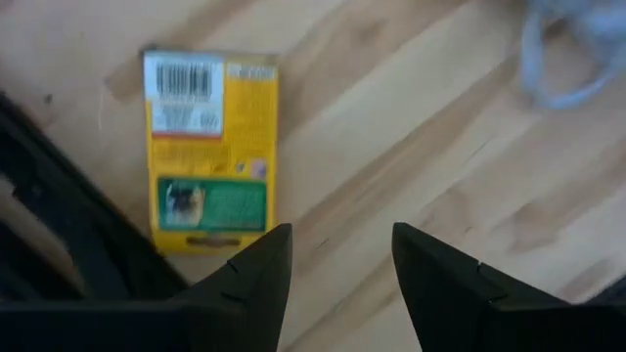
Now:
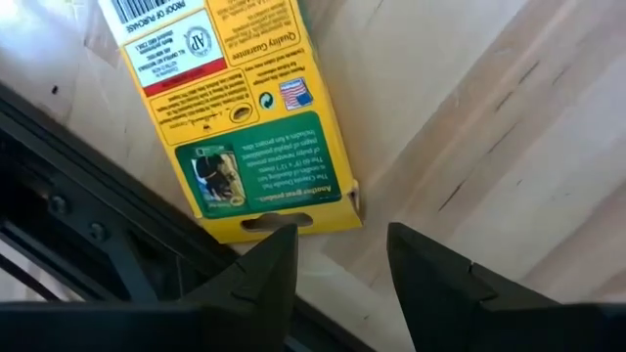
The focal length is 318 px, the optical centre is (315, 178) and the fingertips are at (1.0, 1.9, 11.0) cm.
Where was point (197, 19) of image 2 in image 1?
[213, 110]
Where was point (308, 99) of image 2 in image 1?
[264, 175]
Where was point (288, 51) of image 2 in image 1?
[262, 146]
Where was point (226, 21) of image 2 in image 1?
[231, 118]
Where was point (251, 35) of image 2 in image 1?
[244, 131]
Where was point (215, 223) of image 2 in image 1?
[166, 234]
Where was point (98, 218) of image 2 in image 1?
[72, 209]
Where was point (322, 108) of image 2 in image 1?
[269, 182]
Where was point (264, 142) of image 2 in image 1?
[228, 190]
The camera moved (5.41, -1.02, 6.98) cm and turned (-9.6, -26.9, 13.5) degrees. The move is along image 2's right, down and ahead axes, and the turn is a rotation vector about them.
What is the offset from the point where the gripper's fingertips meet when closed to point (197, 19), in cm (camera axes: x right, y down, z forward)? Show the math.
Same point in image 1: (213, 110)
Lens distortion: small
Corrected for the turn = (213, 110) rotated by (9.6, 26.9, -13.5) degrees = (344, 65)
Shift in x = 344 − 197 = 147 px
Pixels from centre = 344 − 315 = 29 px
Depth = (focal length × move right − pixels from centre × move ahead) / shift = (318 × 5.41 − 29 × 6.98) / 147 = (1720.38 − 202.42) / 147 = 1517.96 / 147 = 10.3 cm
Right of the camera = (x − centre x) × depth / focal length = (197 − 315) × 10.3 / 318 = -3.8 cm
Down from the camera = (y − centre y) × depth / focal length = (19 − 178) × 10.3 / 318 = -5.2 cm
Offset = (right, down, depth) − fingertips = (-3.8, -5.2, 10.3) − (1.0, 1.9, 11.0) = (-4.8, -7.1, -0.7) cm
Between the fingers? no
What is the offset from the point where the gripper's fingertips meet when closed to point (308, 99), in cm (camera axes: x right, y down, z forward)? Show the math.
Same point in image 1: (264, 175)
Lens distortion: small
Corrected for the turn = (264, 175) rotated by (9.6, 26.9, -13.5) degrees = (410, 114)
Shift in x = 410 − 308 = 102 px
Pixels from centre = 410 − 315 = 95 px
Depth = (focal length × move right − pixels from centre × move ahead) / shift = (318 × 5.41 − 95 × 6.98) / 102 = (1720.38 − 663.1) / 102 = 1057.28 / 102 = 10.4 cm
Right of the camera = (x − centre x) × depth / focal length = (308 − 315) × 10.4 / 318 = -0.2 cm
Down from the camera = (y − centre y) × depth / focal length = (99 − 178) × 10.4 / 318 = -2.6 cm
Offset = (right, down, depth) − fingertips = (-0.2, -2.6, 10.4) − (1.0, 1.9, 11.0) = (-1.2, -4.5, -0.6) cm
Between the fingers? no
